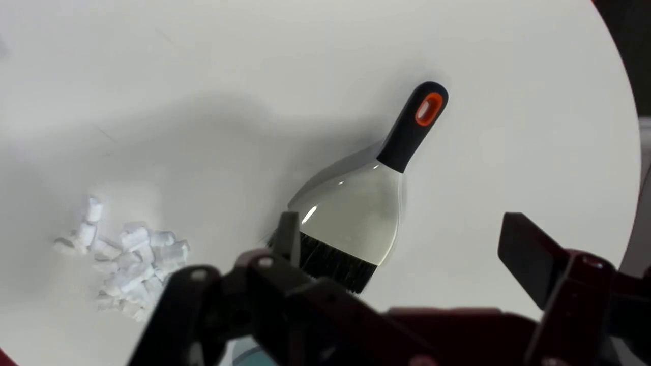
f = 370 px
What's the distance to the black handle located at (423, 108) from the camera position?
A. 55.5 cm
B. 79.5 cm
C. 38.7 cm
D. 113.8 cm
C.
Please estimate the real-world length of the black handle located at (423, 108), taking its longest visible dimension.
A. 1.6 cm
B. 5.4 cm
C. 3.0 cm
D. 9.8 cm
D.
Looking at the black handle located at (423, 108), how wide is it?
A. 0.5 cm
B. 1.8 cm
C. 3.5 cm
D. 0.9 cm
C.
